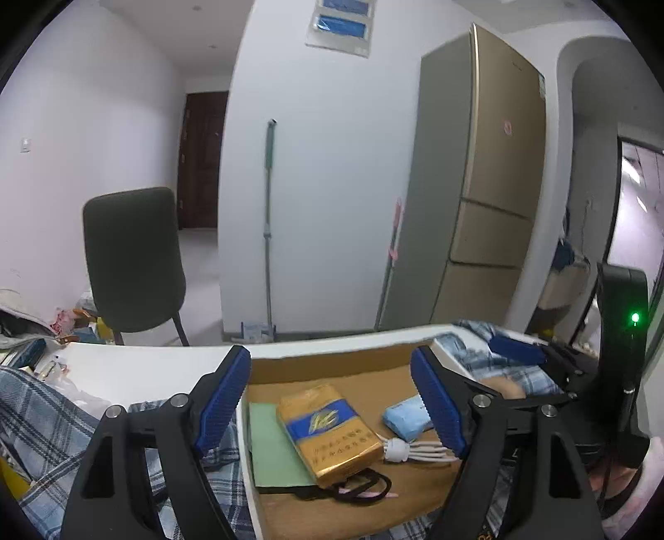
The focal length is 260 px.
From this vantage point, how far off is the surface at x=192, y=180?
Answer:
It's about 318.6 cm away.
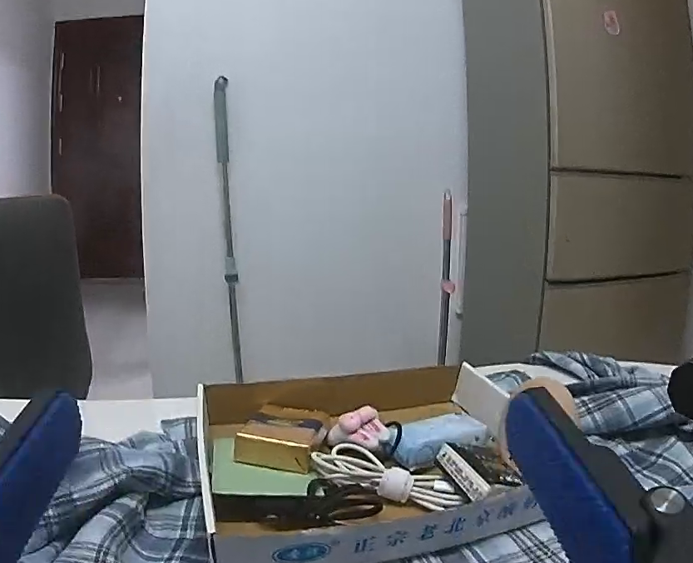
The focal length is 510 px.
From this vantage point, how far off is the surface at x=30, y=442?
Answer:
It's about 8.6 cm away.
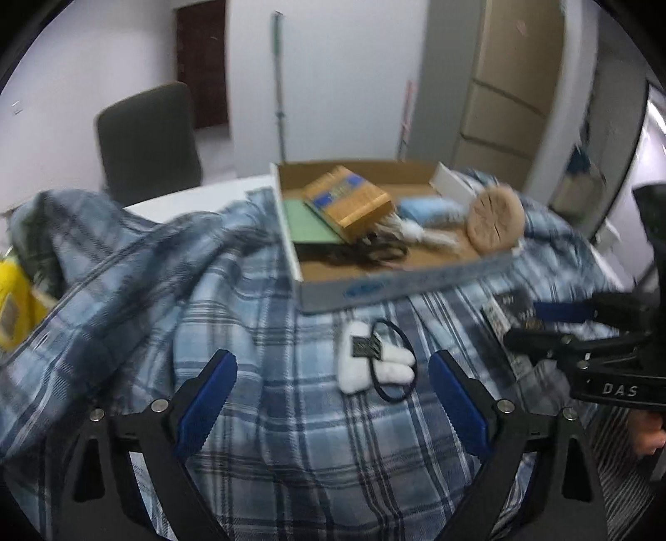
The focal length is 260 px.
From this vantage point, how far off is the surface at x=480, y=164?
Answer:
It's about 91.0 cm away.
